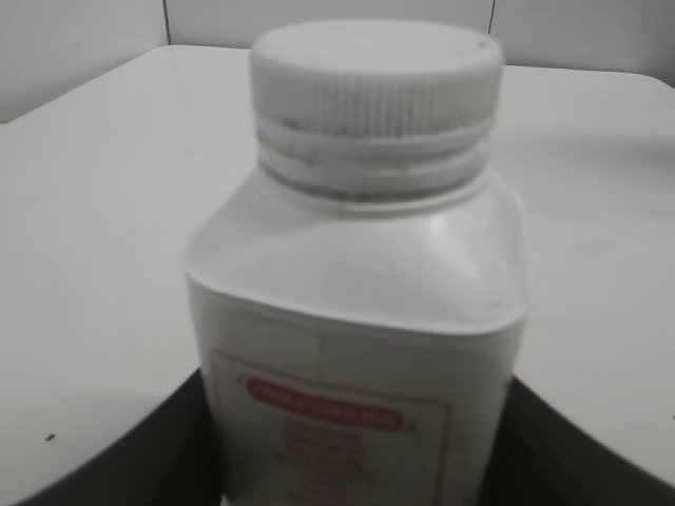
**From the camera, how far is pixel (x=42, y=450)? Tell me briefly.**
Roughly 17.2 cm.

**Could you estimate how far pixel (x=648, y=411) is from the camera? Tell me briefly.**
It's 19.4 cm away.

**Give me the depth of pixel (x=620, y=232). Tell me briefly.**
It's roughly 30.4 cm from the lens.

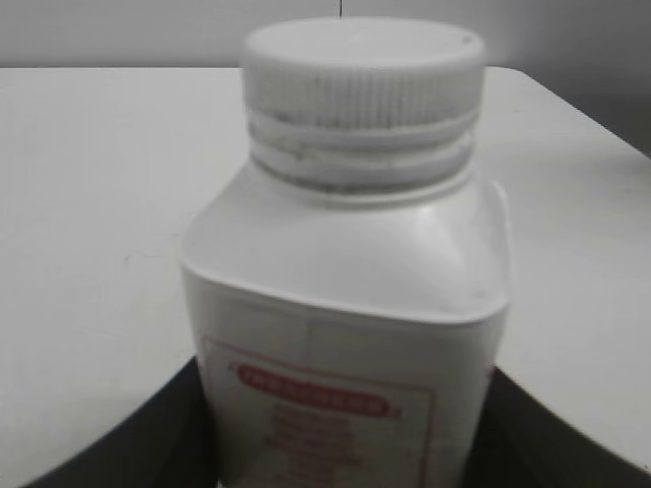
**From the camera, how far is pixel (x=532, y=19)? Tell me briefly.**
Roughly 53.1 cm.

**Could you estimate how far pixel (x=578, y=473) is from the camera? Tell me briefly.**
It's 7.9 cm away.

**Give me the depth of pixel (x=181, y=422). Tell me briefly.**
It's roughly 10.3 cm from the lens.

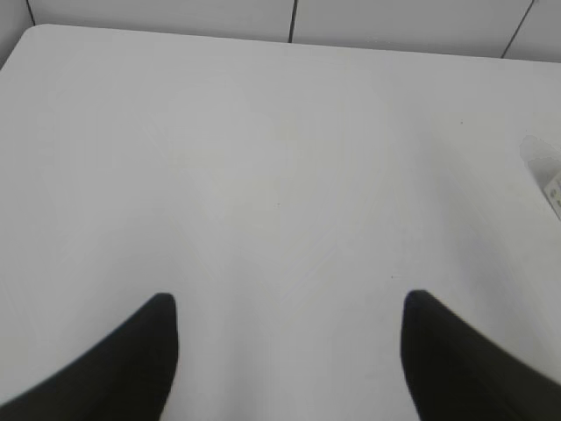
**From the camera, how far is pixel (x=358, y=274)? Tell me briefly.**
Roughly 34.2 cm.

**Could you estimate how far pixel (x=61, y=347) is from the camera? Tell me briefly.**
It's 28.4 cm away.

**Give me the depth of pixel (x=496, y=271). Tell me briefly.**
It's roughly 35.7 cm from the lens.

